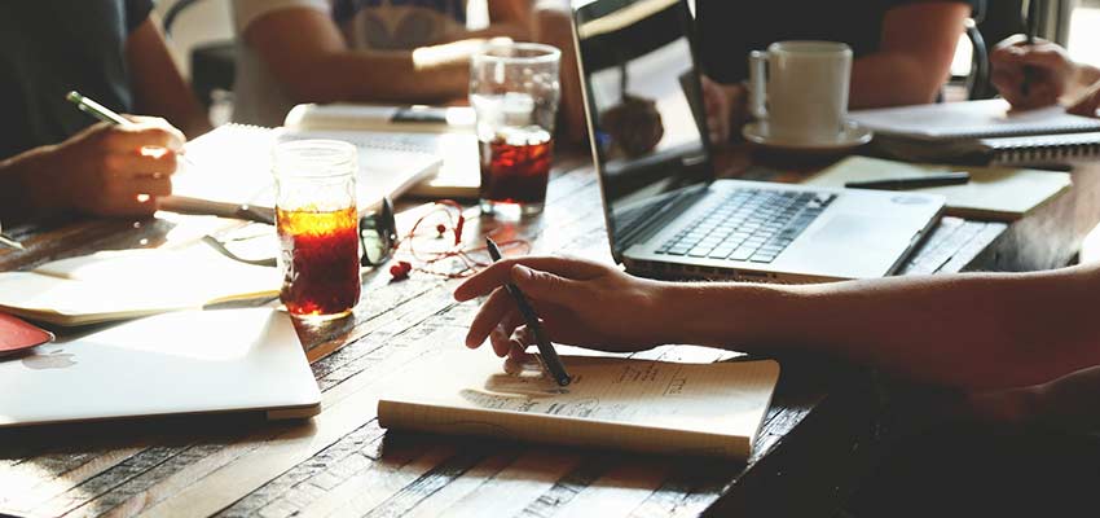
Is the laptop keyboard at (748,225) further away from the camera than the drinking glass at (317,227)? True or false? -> true
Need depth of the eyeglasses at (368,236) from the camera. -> 1.220 m
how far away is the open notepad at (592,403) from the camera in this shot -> 0.955 m
